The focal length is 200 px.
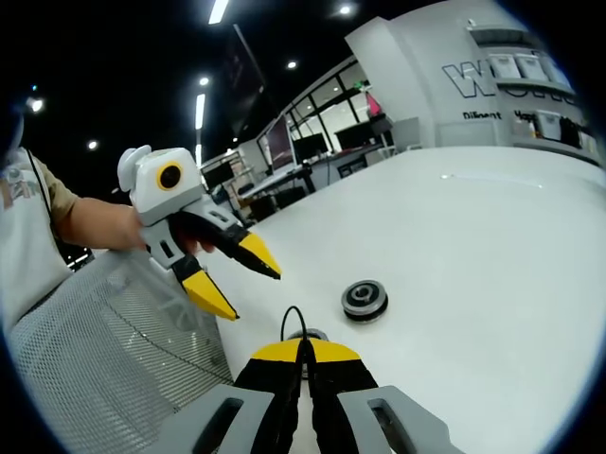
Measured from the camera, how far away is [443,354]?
10.3 centimetres

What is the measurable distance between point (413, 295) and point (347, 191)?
1.544 ft

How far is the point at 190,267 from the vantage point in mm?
143

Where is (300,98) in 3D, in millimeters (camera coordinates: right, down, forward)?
(-100, -2867, 3321)

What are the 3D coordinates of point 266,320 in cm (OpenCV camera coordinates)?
(-4.5, 9.3, 21.8)

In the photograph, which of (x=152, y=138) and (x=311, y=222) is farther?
(x=152, y=138)

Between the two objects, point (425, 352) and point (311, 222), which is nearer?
point (425, 352)

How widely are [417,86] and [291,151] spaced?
1.911m

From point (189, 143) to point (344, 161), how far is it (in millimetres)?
3334

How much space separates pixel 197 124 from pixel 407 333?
3.634 metres

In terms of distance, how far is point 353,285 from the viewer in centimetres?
19.1

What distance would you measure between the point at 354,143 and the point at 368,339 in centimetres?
311.3

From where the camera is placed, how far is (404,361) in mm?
115

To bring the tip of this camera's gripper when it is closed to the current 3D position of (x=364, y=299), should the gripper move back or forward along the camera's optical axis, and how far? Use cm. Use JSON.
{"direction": "forward", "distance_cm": 3.9}

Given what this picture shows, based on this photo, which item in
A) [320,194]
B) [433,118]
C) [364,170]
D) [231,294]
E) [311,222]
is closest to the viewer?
[231,294]

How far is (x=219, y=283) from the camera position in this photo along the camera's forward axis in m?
0.356

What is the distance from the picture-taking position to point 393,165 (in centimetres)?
71.2

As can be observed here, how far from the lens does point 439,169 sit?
473 mm

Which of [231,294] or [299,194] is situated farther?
[299,194]

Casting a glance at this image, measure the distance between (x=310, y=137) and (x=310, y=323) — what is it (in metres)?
2.641

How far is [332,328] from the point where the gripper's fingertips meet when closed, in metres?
0.057

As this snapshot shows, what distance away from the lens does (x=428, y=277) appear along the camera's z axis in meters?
0.177

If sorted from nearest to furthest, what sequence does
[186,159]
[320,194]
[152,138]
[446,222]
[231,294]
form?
[186,159]
[446,222]
[231,294]
[320,194]
[152,138]

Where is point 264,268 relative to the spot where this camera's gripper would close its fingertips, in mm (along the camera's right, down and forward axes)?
(-39, -38, 42)

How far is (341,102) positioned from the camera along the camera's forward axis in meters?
2.891

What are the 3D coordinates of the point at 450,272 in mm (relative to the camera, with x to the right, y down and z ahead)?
(150, 34, 167)

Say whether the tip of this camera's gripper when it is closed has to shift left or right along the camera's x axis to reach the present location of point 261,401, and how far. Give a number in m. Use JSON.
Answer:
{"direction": "left", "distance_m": 0.018}
